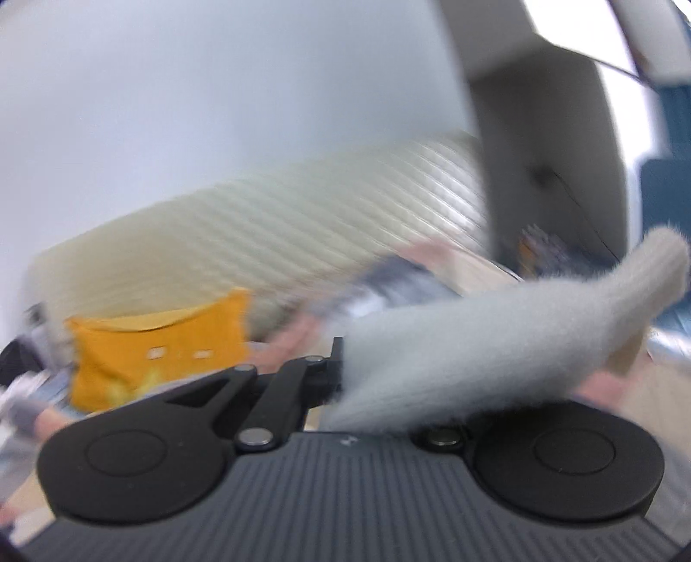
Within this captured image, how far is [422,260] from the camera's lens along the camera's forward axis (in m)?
0.841

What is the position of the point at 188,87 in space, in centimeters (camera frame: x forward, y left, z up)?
(91.8, 58.9, 65.5)

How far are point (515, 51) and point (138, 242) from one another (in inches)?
53.62

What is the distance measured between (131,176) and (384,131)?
3.114 ft

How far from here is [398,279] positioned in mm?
778

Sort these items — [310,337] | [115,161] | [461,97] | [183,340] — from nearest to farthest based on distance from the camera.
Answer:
[310,337], [183,340], [115,161], [461,97]

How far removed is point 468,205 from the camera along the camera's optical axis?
110.2cm

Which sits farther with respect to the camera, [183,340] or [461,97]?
[461,97]

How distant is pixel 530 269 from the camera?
1.108 metres

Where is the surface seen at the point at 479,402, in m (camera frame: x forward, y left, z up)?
(0.060, -0.027, -0.029)

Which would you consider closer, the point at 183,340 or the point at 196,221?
the point at 183,340

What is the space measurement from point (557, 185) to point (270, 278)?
1.224 m

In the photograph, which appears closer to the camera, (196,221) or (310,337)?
(310,337)

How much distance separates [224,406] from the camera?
6.8 cm

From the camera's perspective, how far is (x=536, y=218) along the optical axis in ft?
4.081

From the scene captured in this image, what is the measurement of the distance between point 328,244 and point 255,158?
395 millimetres

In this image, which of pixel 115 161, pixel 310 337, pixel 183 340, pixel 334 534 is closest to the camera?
pixel 334 534

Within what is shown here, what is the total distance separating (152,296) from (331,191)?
0.670m

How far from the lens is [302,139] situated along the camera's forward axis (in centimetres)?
105.4

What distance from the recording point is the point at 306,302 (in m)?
0.905

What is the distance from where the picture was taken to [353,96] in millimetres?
1072

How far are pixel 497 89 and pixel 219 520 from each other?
146.2cm

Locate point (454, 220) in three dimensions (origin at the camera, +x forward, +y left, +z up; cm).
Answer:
(109.2, -36.8, 16.8)
